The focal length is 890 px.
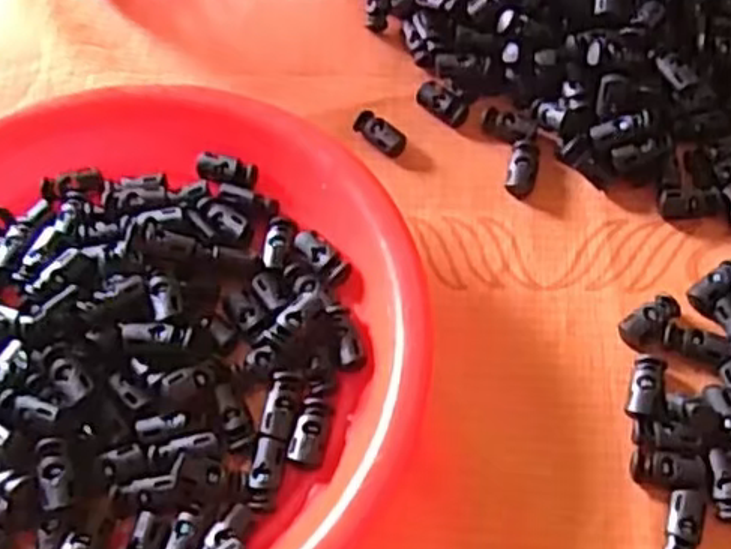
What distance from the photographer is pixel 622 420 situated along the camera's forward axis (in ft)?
1.170

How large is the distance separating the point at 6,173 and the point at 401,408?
21.7 centimetres

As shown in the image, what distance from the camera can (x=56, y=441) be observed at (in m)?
0.341

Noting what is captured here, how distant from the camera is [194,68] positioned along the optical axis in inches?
19.01

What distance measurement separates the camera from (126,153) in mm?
421

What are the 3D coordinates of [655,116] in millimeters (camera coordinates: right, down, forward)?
(137, -75, 414)

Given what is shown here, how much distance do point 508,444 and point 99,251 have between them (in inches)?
7.50

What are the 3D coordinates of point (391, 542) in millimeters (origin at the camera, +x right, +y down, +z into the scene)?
(10, 99, 326)

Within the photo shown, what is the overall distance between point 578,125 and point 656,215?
5.5cm

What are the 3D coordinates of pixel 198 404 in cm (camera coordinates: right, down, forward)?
(-6.5, 5.1, 35.2)

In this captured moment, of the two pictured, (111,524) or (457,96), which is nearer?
(111,524)

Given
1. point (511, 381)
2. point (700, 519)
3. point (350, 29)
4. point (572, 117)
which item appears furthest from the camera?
point (350, 29)

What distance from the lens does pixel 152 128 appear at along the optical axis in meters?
0.419

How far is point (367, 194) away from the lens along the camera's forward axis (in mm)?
383

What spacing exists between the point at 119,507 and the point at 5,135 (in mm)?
184

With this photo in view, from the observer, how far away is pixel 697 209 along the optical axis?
0.397 metres

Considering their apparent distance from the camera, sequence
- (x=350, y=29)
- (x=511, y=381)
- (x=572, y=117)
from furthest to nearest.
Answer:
(x=350, y=29), (x=572, y=117), (x=511, y=381)

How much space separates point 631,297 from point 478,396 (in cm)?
8.4

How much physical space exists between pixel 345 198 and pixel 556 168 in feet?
0.346

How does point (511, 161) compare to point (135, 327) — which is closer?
point (135, 327)

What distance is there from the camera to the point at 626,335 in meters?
0.370

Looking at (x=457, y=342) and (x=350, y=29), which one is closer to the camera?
(x=457, y=342)

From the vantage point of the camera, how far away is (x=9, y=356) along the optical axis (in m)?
0.367
